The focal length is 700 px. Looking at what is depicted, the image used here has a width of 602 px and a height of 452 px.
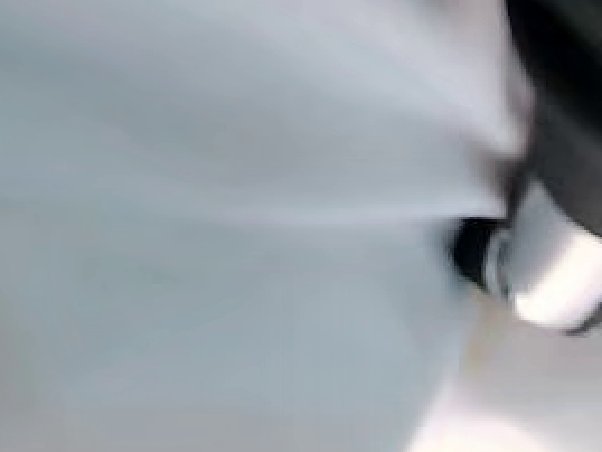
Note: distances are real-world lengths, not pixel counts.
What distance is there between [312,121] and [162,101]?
0.019m

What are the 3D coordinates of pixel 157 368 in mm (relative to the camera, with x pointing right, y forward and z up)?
(-20, 104, -21)

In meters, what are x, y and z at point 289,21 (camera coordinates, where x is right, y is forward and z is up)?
(-0.001, 0.082, 0.023)

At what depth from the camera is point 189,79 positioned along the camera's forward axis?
3.53 inches

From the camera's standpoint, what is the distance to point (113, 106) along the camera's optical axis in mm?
93

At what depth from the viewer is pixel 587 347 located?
106mm

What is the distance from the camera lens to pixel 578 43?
6.2 centimetres

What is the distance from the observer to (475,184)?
90 millimetres

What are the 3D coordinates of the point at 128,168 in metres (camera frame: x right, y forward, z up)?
(-0.022, 0.097, 0.007)

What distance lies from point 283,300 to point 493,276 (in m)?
0.030

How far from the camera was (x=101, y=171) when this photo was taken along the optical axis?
9.8cm

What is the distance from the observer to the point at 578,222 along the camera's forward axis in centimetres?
7.4

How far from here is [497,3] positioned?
74 mm

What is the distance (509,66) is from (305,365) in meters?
0.052

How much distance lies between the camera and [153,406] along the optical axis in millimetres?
105

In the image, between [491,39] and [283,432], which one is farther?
[283,432]

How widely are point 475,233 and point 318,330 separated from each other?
2.7 centimetres

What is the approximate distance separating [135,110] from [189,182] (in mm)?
11

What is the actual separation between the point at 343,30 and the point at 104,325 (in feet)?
0.177

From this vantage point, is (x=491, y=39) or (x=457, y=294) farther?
(x=457, y=294)
